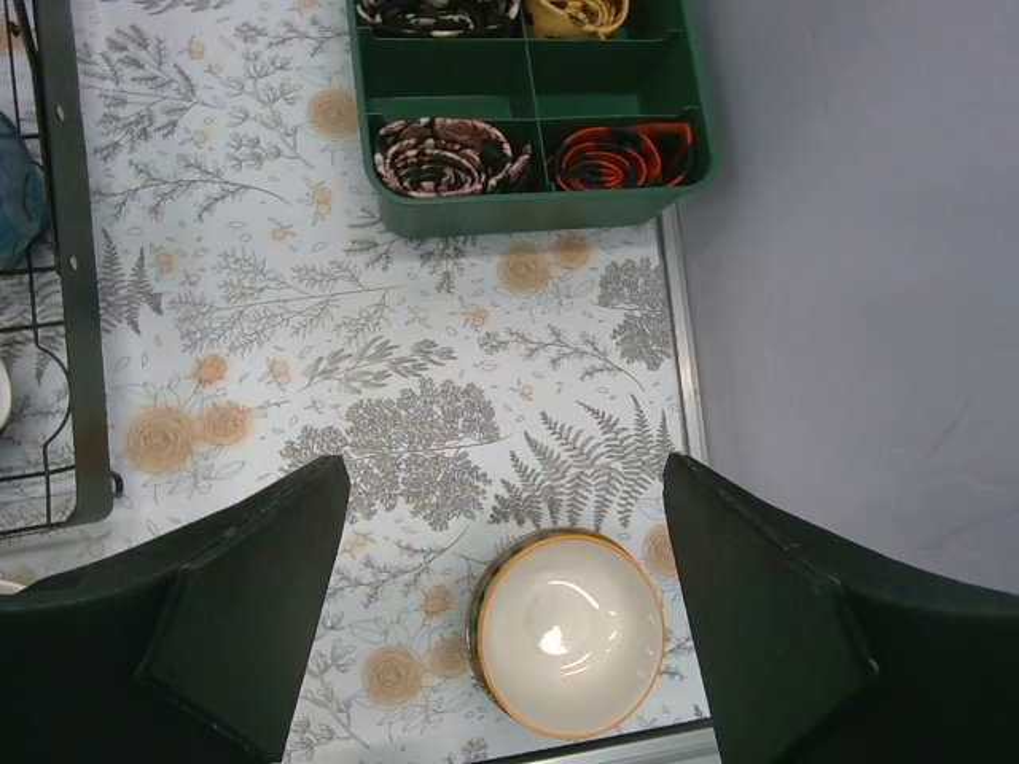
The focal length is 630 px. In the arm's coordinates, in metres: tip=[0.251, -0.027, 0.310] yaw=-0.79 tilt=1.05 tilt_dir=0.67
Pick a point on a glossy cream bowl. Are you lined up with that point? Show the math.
Glossy cream bowl: at (567, 621)
Spot straight below the gripper: (429, 486)
Error right in the picture ≈ 0.087 m
Error up in the picture ≈ -0.085 m
Picture right, in the arm's axes = (cos(yaw), sin(yaw)) = (cos(-0.79), sin(-0.79)) = (0.704, -0.710)
Picture up, in the arm's axes = (-sin(yaw), cos(yaw)) = (0.710, 0.704)
Move = error right × picture right + error up × picture up = 0.087 × (0.704, -0.710) + (-0.085) × (0.710, 0.704) = (0.001, -0.122) m
New position = tip + move = (0.251, -0.027) + (0.001, -0.122) = (0.252, -0.149) m
Length of the move = √(0.001² + (-0.122)²) = 0.122 m
Lined up (within 0.02 m)? 0.122 ≥ 0.02, so no
